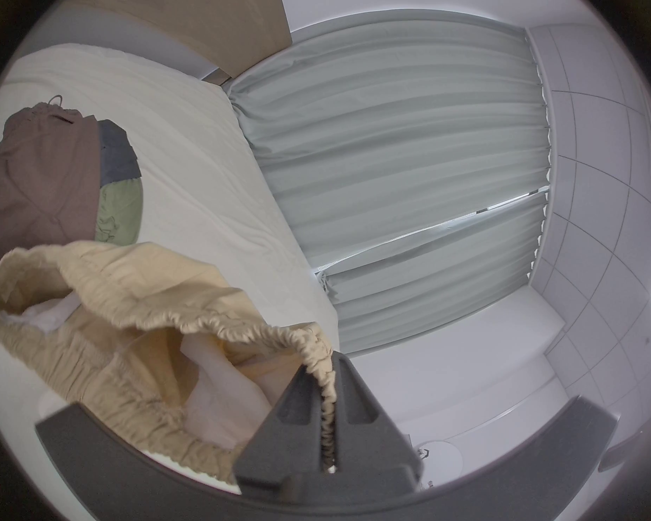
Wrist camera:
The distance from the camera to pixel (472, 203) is 1.16 meters.
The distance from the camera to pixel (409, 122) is 0.89 meters.
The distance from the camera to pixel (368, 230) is 1.28 meters.
